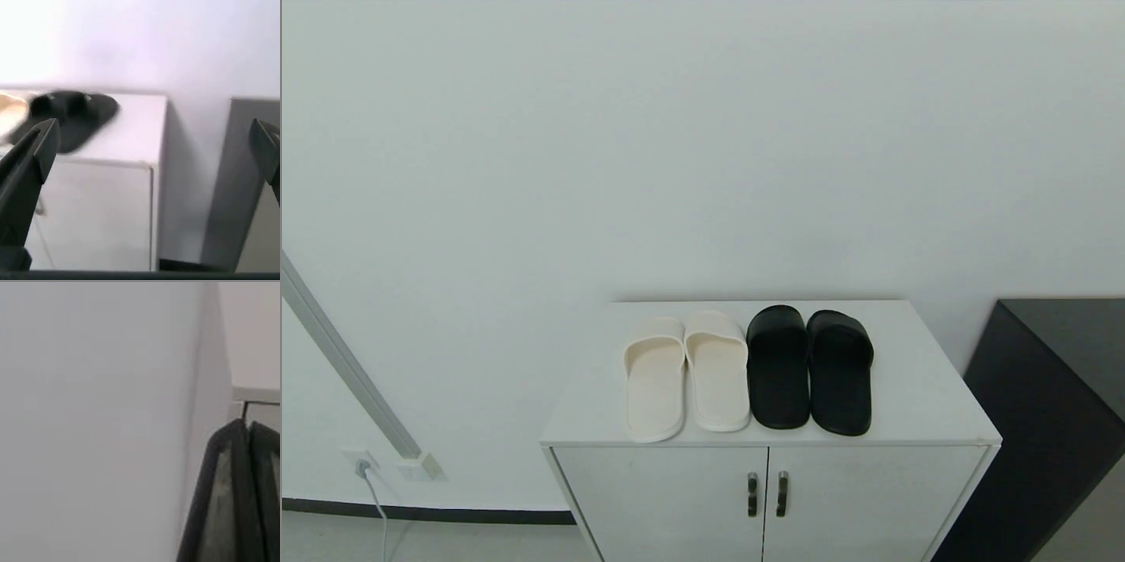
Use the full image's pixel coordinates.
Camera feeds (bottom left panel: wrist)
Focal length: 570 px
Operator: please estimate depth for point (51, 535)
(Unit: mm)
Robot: 719 mm
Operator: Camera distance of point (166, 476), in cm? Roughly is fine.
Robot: 65 cm
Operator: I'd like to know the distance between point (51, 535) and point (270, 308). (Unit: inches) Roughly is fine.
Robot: 18 in
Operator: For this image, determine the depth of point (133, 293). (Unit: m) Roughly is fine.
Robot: 0.54 m
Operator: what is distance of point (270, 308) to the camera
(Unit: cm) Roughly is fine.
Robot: 38 cm
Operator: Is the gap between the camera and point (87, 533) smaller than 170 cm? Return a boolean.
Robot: True
